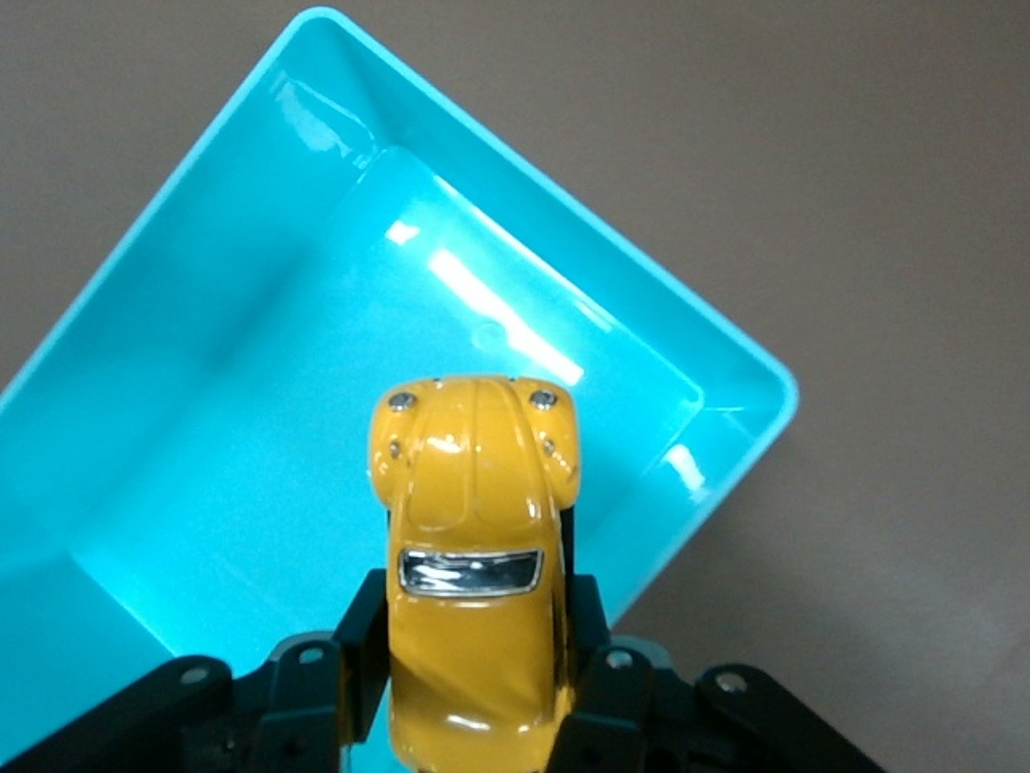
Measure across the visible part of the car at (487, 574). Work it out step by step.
Physical span ≈ 3.8 cm
Edges: (387, 574), (565, 574)
Span in the image = 565 - 387 = 178 px
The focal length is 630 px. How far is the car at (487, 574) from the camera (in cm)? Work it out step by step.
Distance from the camera = focal length · physical span / span in the image = 630 · 3.8 / 178 = 13.4 cm
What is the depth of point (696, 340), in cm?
26.0
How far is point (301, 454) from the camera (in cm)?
34.1
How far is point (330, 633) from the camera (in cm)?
13.0
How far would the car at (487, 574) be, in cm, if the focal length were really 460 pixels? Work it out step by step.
Distance from the camera = focal length · physical span / span in the image = 460 · 3.8 / 178 = 9.8 cm
